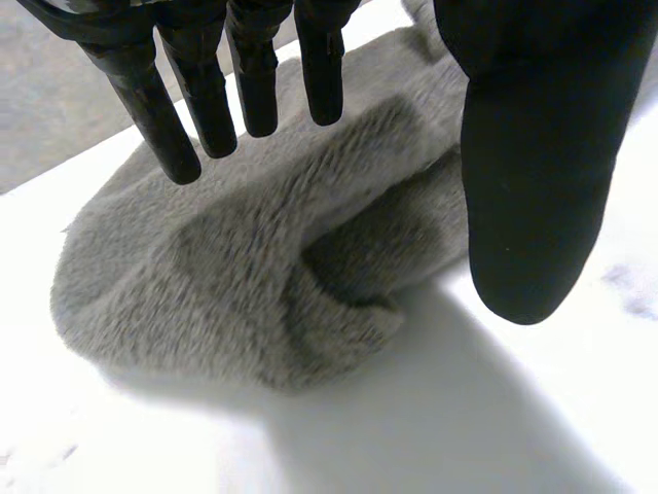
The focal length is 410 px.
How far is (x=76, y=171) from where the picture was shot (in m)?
0.60

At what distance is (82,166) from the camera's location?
0.60 m

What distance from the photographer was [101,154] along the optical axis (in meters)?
0.61

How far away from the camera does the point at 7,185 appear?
62.5 cm

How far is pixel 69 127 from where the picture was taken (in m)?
0.62

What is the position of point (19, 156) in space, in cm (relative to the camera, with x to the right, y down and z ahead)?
(-47.7, -14.3, 61.3)

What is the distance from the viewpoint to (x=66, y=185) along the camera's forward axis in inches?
22.49

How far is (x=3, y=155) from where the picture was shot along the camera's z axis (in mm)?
605

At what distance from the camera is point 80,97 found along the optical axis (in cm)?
60.6

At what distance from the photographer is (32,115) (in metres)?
0.59
